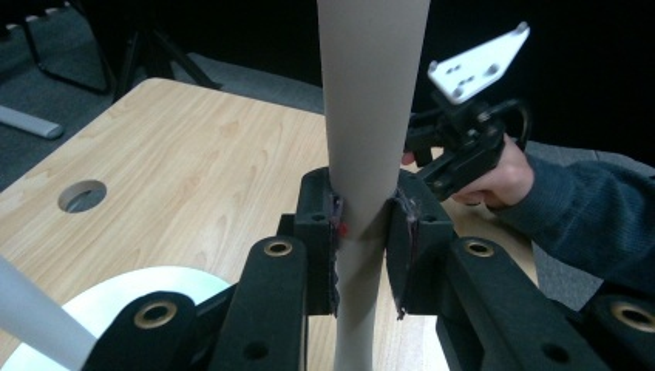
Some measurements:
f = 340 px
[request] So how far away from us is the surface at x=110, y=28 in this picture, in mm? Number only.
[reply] 1359
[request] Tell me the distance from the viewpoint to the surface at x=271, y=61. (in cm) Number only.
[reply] 156.4
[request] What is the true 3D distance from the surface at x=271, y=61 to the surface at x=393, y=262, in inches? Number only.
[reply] 63.6
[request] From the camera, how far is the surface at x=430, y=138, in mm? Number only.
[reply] 320
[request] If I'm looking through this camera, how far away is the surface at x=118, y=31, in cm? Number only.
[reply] 135.8
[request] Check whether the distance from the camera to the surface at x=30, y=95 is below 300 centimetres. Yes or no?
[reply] yes
